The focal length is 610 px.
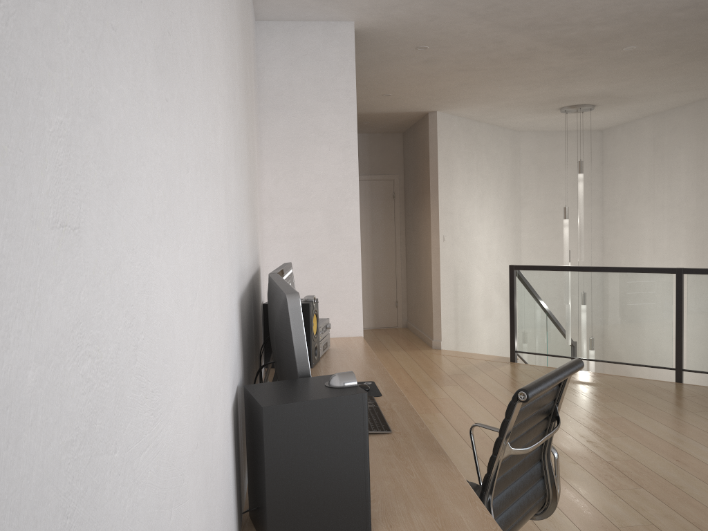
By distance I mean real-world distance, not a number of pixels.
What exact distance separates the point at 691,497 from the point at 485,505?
2030mm

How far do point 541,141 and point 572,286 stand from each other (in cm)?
345

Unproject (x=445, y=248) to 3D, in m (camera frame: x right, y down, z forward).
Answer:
(1.06, -0.20, 7.06)

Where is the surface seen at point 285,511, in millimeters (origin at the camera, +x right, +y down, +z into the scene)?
(-147, 532, 1323)

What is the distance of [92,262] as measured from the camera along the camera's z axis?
406mm

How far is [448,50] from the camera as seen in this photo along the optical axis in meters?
4.47

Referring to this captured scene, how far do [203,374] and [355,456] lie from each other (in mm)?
585

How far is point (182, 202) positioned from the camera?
2.53 ft

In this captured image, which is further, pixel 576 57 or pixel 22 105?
pixel 576 57

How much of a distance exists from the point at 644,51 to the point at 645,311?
7.35 feet

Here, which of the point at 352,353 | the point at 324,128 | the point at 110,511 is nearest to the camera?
the point at 110,511

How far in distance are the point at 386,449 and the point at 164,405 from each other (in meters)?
1.40

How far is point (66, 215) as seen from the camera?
36 centimetres

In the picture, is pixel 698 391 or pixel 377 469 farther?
pixel 698 391

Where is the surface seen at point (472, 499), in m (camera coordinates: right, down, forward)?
(0.30, 0.59, 1.55)

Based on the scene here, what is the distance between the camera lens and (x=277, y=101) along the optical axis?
3.74 m

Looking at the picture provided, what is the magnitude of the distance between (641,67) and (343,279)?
130 inches

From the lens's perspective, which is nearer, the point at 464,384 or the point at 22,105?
the point at 22,105

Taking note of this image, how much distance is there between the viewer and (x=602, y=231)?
8850 mm

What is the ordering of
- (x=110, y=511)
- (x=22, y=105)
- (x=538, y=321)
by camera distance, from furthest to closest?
(x=538, y=321), (x=110, y=511), (x=22, y=105)

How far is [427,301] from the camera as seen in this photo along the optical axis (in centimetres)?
732

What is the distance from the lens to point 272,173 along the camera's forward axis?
12.3 feet

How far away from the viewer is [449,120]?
707 centimetres
